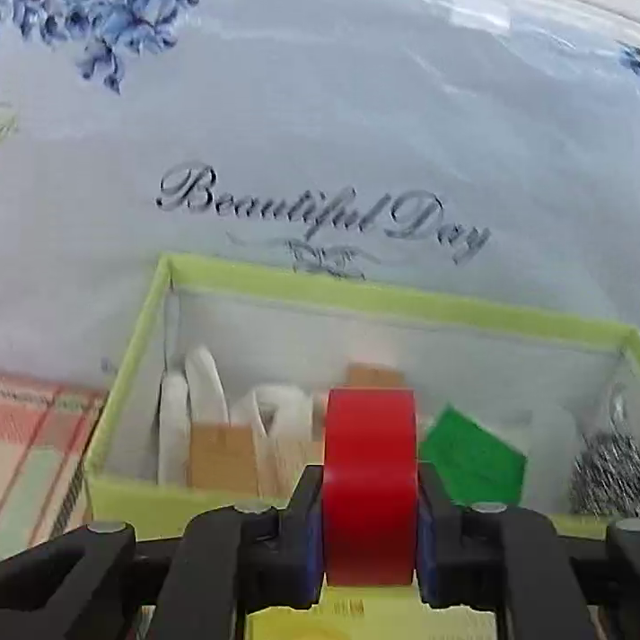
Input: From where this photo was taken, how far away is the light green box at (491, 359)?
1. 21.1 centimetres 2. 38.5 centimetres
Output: 2.
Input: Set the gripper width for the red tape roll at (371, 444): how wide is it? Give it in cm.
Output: 1.8 centimetres.
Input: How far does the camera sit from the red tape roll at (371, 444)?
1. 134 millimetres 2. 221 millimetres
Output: 1.
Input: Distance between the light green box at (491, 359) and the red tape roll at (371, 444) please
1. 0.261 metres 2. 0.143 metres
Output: 1.
